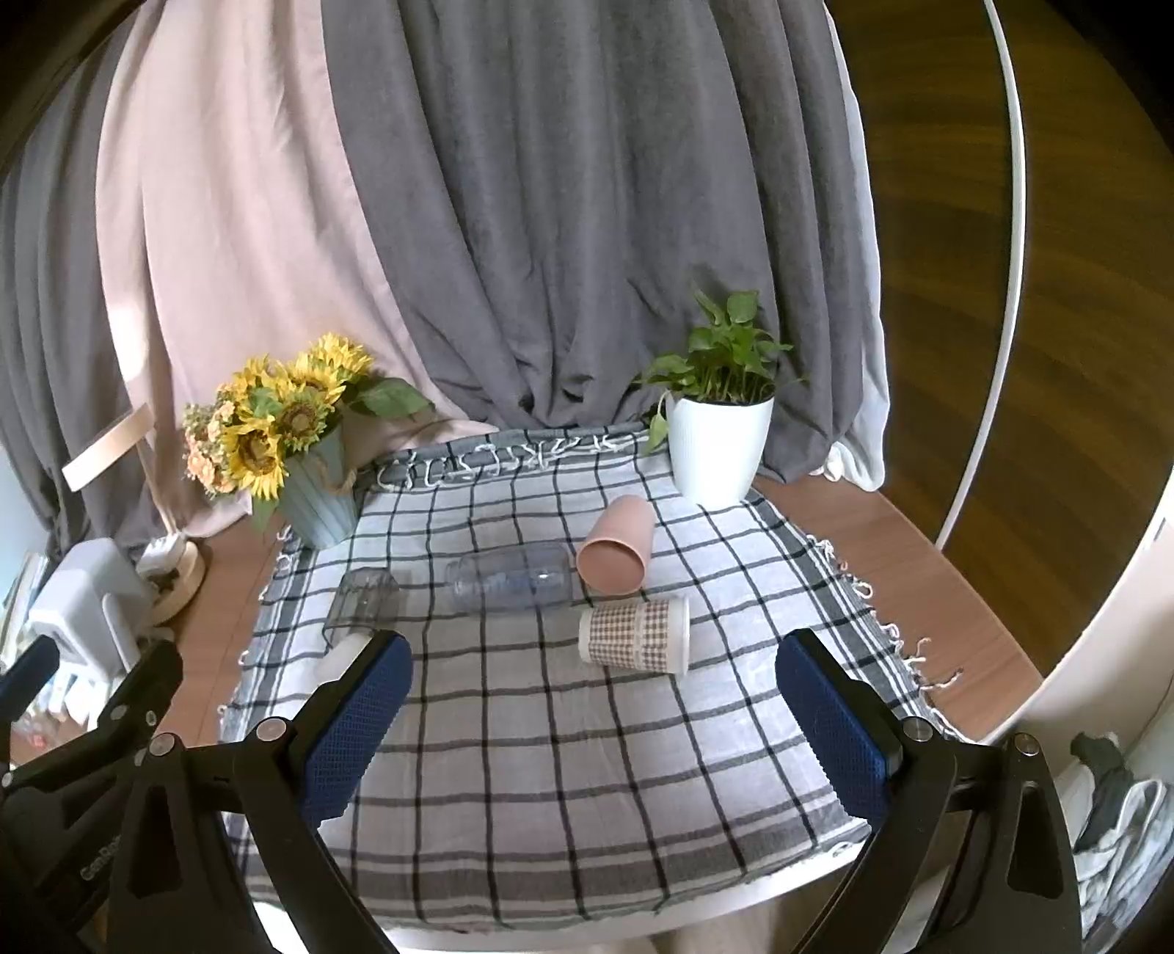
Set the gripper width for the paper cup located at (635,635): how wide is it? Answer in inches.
2.5 in
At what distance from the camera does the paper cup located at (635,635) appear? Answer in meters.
0.360 m
